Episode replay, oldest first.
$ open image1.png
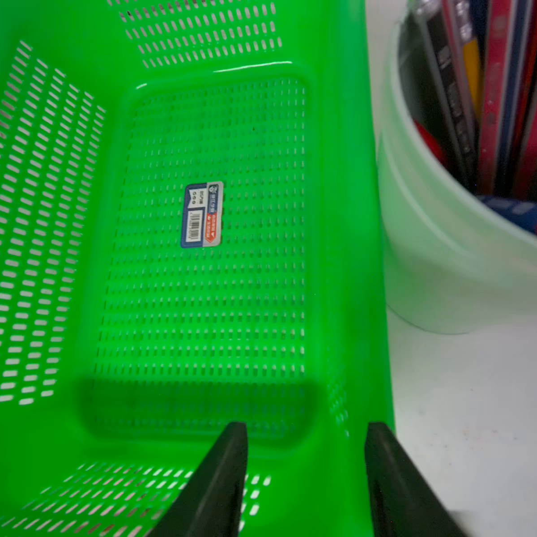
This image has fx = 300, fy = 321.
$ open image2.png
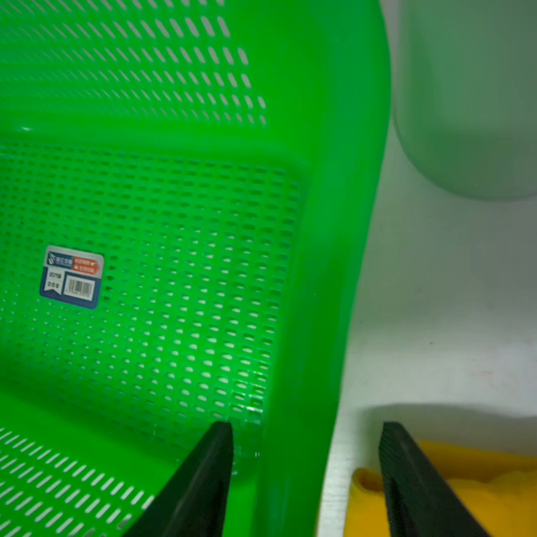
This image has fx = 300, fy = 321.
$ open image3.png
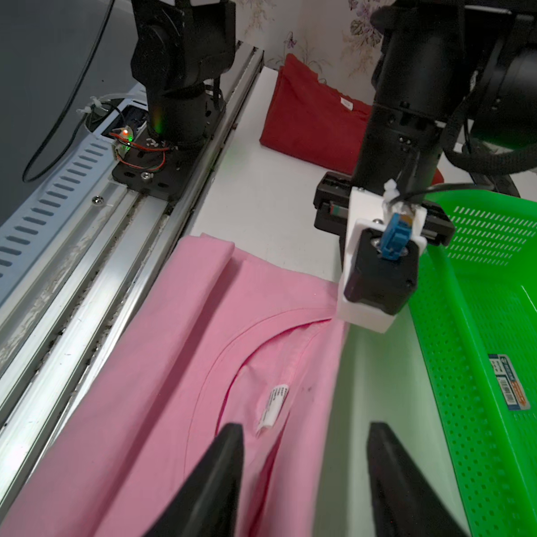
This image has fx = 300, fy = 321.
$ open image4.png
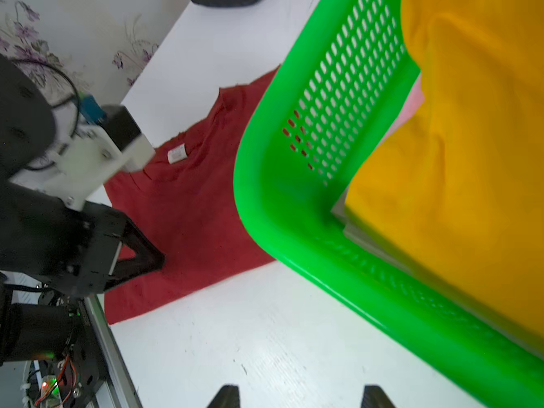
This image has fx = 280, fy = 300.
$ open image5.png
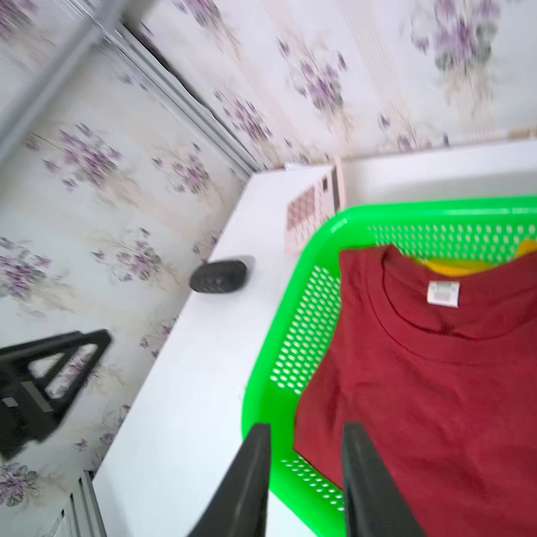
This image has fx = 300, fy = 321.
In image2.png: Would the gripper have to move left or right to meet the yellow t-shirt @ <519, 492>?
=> Right.
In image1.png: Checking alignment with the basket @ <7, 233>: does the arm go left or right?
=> Left.
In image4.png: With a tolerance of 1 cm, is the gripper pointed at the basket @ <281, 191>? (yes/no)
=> No.
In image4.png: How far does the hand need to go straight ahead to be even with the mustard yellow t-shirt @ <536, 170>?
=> 7.8 cm.
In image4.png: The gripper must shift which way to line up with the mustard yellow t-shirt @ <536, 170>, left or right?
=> Right.
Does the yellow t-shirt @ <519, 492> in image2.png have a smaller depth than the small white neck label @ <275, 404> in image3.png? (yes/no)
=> Yes.
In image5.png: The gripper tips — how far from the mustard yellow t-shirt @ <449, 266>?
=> 25.7 cm.
